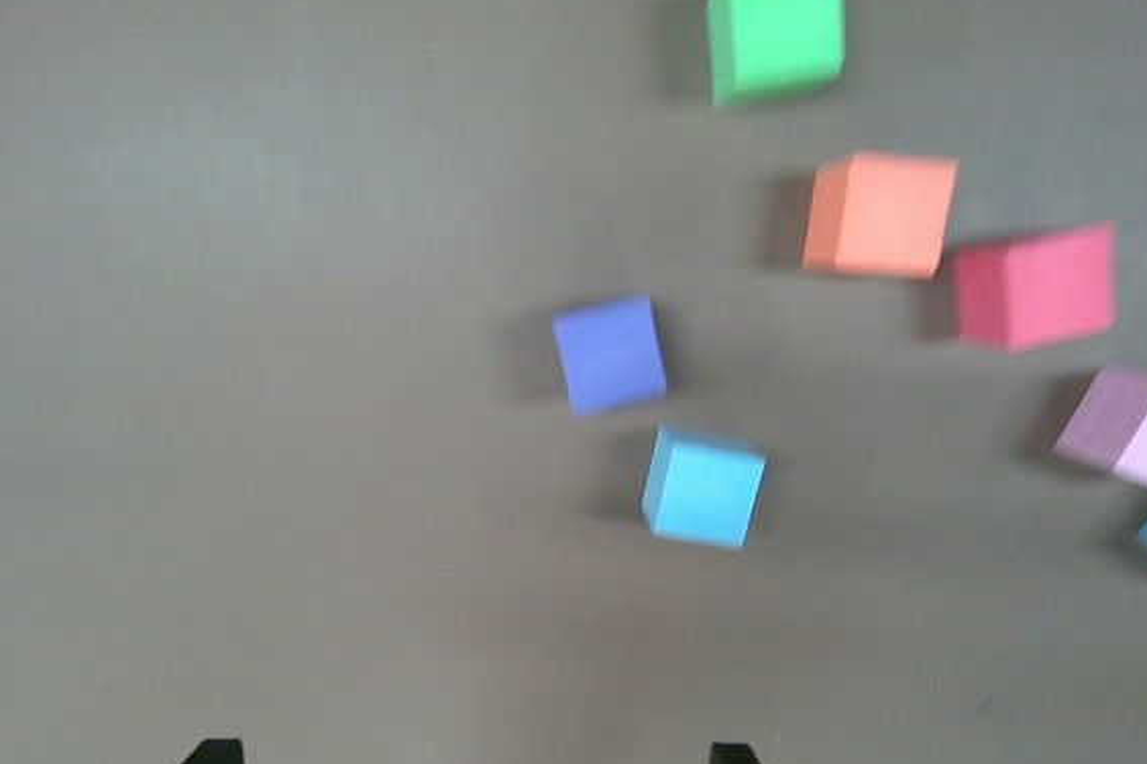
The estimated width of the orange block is 8cm.
